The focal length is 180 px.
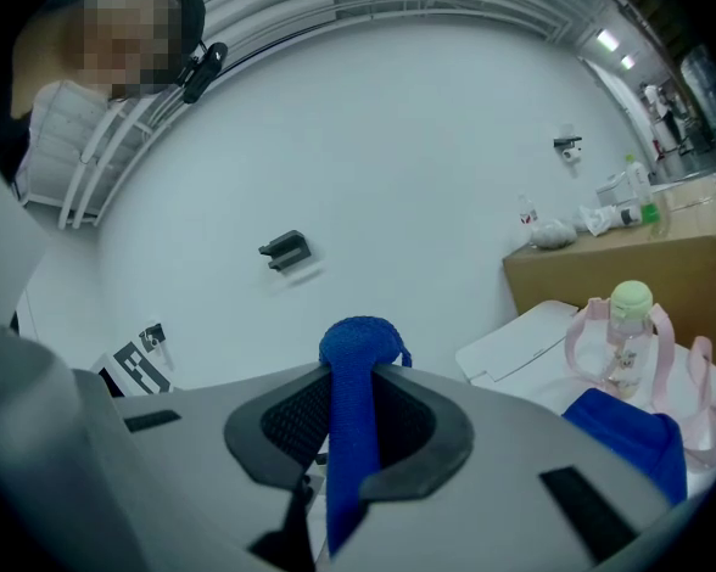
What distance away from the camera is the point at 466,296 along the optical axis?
702 millimetres

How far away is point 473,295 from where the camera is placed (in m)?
0.70

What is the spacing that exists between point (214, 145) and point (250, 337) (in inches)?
44.95

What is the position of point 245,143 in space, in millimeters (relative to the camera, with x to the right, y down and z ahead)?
(-615, -770, 731)

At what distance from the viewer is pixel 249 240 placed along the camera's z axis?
75.3cm

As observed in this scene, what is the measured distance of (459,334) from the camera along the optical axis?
0.72 metres

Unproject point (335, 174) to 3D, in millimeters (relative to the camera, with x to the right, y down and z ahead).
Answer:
(-97, -482, 709)

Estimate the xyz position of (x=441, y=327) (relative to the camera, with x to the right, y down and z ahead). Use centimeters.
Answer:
(34.5, 17.7, 71.9)

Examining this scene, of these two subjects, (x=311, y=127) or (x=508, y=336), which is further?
(x=311, y=127)

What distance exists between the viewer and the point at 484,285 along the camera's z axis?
692 mm

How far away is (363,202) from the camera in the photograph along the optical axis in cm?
70.7

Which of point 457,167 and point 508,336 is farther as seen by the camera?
point 457,167

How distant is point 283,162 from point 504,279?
1145 millimetres

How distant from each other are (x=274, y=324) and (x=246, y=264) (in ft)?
0.99

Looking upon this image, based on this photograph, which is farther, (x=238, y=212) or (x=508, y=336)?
(x=238, y=212)

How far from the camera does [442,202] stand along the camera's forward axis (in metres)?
0.69

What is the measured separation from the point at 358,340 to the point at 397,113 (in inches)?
41.76

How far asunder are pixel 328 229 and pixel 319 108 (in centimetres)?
68.8

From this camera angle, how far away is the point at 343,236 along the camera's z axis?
0.72 m

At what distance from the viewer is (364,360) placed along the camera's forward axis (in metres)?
0.10

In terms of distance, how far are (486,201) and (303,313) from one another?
0.94 metres
